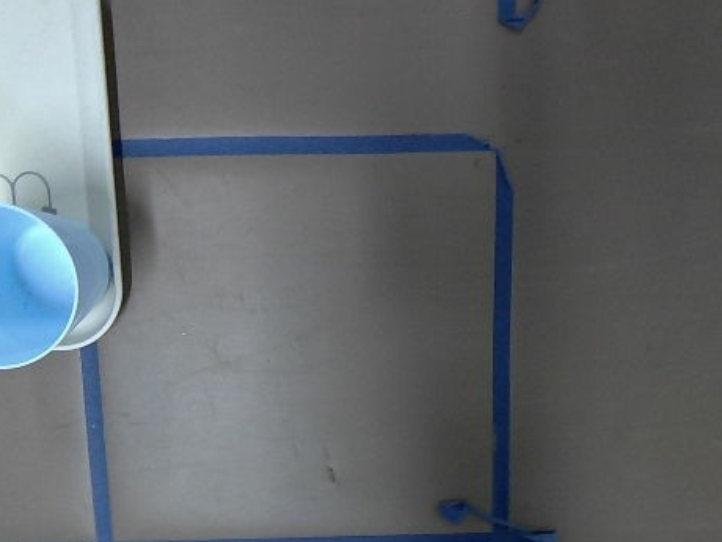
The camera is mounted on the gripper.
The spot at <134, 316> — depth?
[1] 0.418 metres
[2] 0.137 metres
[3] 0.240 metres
1
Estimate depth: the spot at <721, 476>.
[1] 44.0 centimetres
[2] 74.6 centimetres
1
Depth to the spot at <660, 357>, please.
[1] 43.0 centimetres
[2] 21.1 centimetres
1
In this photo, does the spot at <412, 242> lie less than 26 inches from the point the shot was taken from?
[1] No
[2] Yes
2
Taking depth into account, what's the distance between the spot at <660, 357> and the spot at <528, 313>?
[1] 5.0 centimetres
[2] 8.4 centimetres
2
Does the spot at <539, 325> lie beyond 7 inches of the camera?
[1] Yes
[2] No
1
